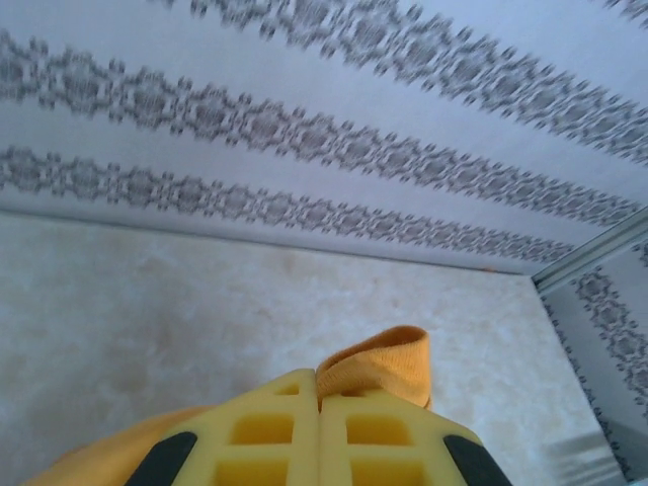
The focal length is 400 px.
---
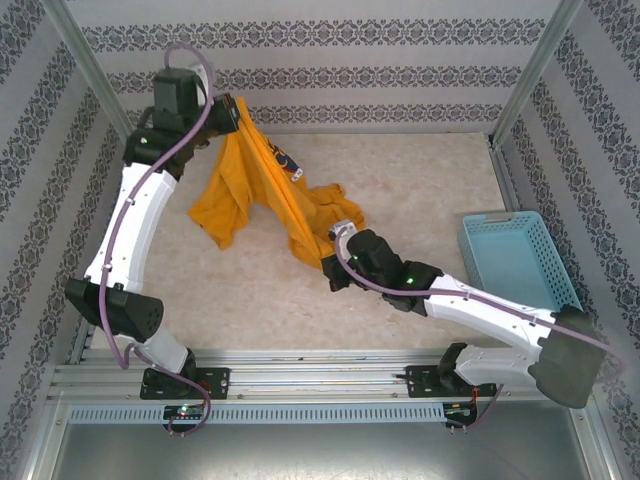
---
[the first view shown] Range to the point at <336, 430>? ~6.6 centimetres
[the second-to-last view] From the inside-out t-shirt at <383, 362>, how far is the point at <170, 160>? ~43.7 centimetres
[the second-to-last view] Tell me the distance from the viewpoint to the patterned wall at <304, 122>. ~44.2 centimetres
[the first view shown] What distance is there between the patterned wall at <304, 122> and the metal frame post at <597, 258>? ~67.2 centimetres
